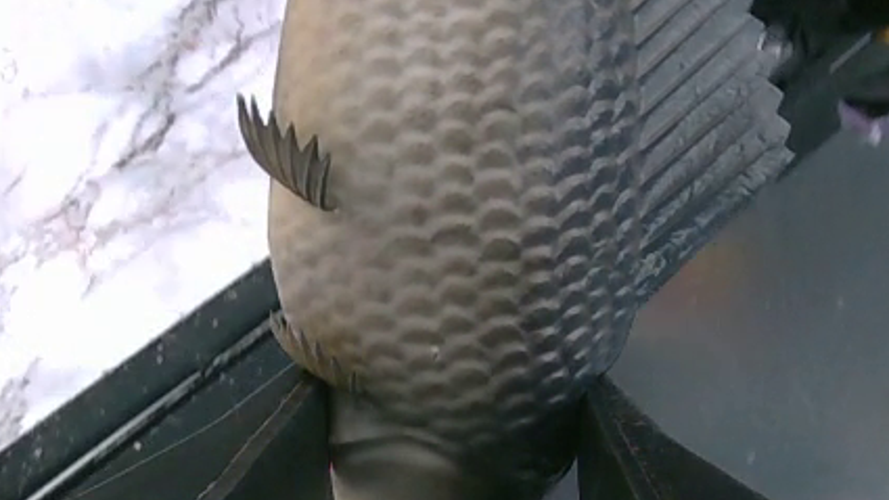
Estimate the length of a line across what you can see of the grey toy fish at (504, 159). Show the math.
Actual size ≈ 8.2 cm
Edge pixels: (271, 197), (777, 116)
Apparent size = sqrt((777 - 271)^2 + (197 - 116)^2) = 512 px
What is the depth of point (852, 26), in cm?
49.8
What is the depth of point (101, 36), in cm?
30.5
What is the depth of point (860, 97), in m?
0.53
